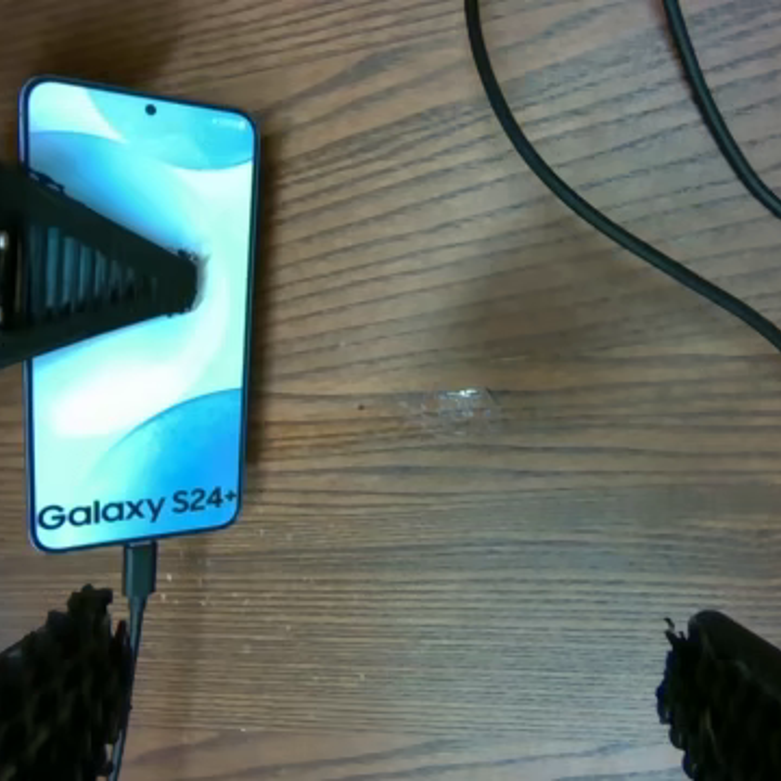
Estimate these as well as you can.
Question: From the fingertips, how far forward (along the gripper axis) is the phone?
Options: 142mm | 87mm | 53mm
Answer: 142mm

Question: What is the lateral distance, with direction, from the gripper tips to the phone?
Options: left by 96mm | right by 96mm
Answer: left by 96mm

